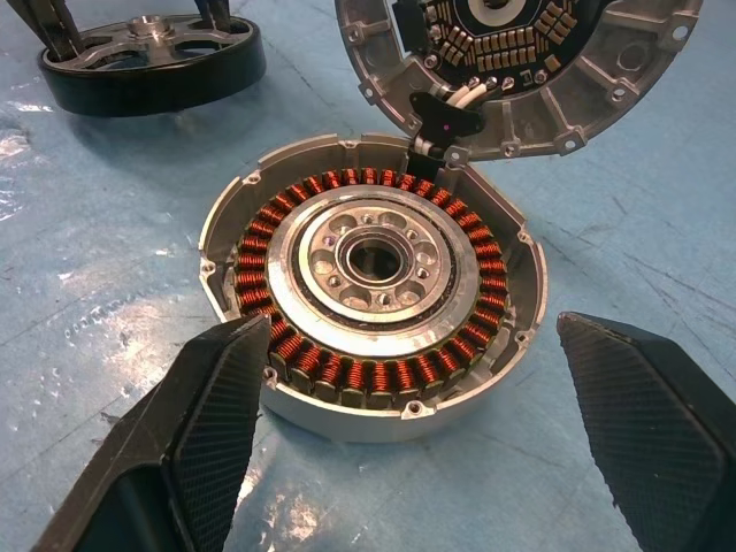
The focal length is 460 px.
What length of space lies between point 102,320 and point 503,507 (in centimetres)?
13.3

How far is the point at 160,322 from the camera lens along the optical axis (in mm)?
144

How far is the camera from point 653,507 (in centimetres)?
7.0

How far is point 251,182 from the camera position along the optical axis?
0.460 ft

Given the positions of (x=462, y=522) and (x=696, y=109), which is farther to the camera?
(x=696, y=109)

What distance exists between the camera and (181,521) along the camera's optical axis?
0.060 m

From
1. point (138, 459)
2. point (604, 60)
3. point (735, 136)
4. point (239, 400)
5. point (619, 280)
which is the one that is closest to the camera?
point (138, 459)

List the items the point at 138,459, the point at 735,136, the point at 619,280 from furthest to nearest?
the point at 735,136
the point at 619,280
the point at 138,459

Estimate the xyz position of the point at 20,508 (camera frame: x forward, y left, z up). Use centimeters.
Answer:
(11.3, 8.8, -6.0)

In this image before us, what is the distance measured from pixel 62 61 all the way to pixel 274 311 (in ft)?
0.470

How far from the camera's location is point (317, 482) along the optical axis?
0.124 metres

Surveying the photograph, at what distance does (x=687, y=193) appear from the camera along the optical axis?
203mm

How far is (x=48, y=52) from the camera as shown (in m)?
0.174

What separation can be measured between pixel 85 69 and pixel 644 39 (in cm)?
17.6

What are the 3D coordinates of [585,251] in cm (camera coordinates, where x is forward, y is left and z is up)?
(17.9, -8.8, 0.9)

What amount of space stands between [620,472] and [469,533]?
0.058 metres

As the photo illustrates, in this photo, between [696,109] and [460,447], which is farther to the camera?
[696,109]

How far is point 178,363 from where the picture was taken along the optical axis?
0.242ft

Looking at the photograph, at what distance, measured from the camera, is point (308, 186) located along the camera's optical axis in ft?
0.491

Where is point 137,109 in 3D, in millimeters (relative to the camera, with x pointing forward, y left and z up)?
(163, 83, 61)

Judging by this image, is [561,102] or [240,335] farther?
[561,102]

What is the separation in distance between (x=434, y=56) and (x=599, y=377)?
101 mm

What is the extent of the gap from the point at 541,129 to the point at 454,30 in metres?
0.038
